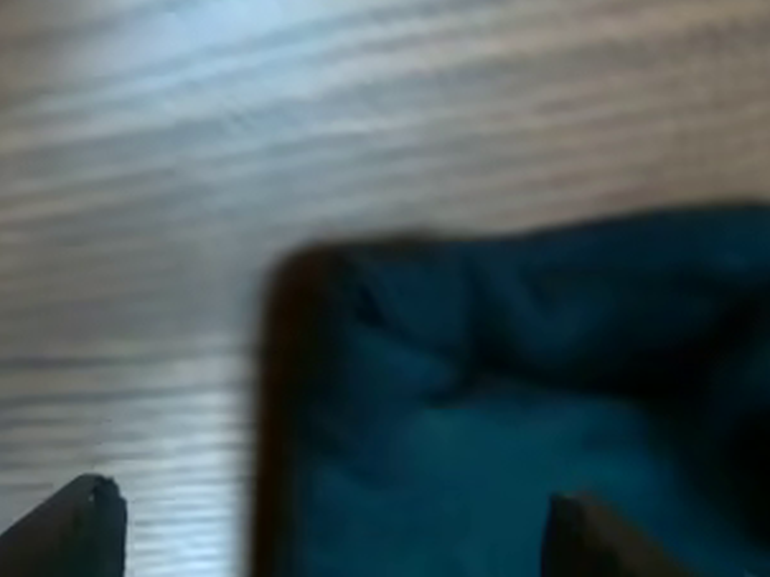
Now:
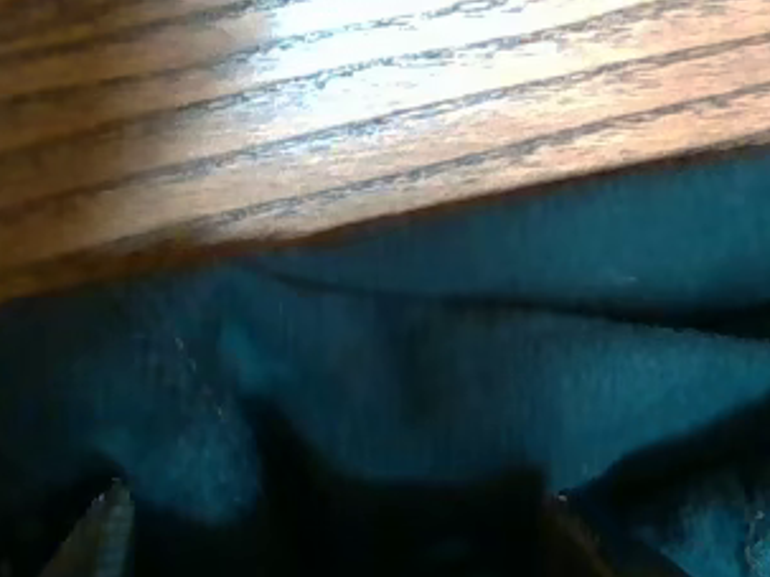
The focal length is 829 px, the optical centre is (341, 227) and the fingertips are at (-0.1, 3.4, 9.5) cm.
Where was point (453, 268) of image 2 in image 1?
[554, 254]
